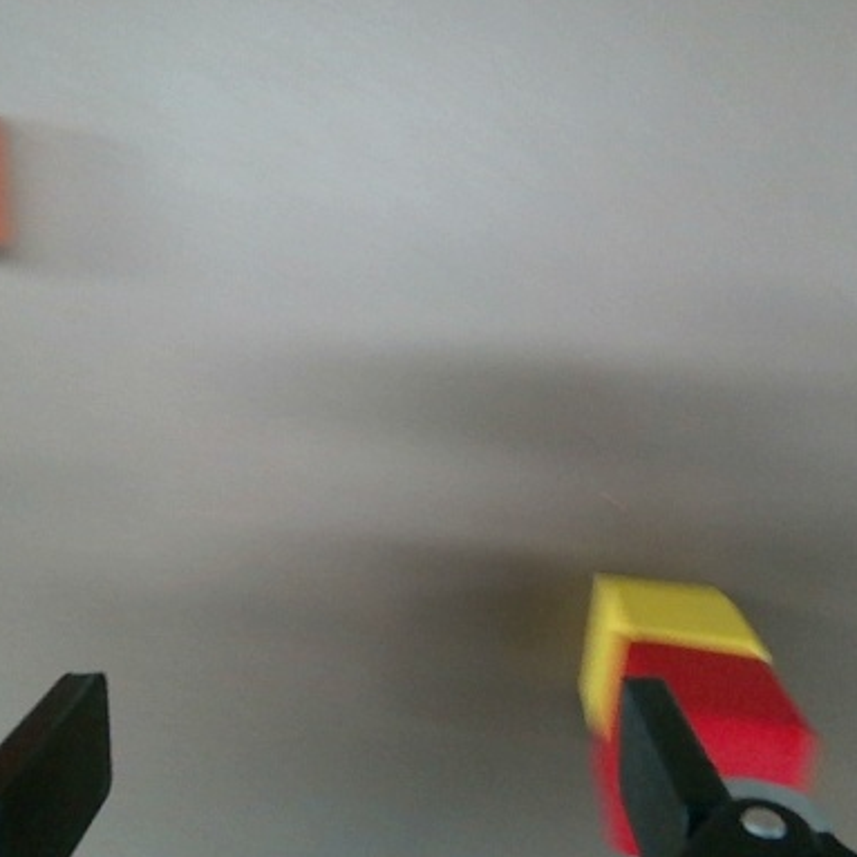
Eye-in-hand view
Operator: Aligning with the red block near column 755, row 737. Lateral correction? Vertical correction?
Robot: Right: 10.8 cm and down: 5.3 cm.
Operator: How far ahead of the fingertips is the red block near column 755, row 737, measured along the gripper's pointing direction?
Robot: 8.3 cm.
